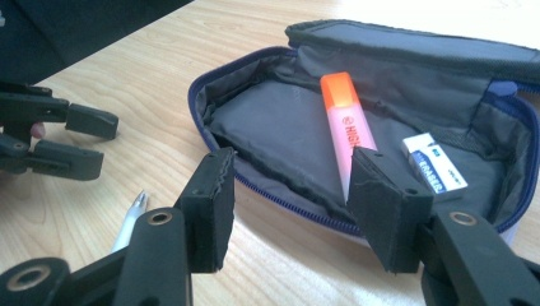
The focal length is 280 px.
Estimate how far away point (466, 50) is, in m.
0.204
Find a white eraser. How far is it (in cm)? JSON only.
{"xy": [437, 163], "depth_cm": 16.0}
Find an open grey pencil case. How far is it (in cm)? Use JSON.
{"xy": [268, 120], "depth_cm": 22.6}
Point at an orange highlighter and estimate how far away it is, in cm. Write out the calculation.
Pixel: (343, 130)
Edge pixels: (332, 138), (369, 130)
Apparent size = sqrt((369 - 332)**2 + (138 - 130)**2) = 38 px
Physical size ~ 2.4 cm
Distance = focal length * physical size / apparent size = 280 * 2.4 / 38 = 17.7 cm
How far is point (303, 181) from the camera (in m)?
0.175
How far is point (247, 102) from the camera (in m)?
0.244
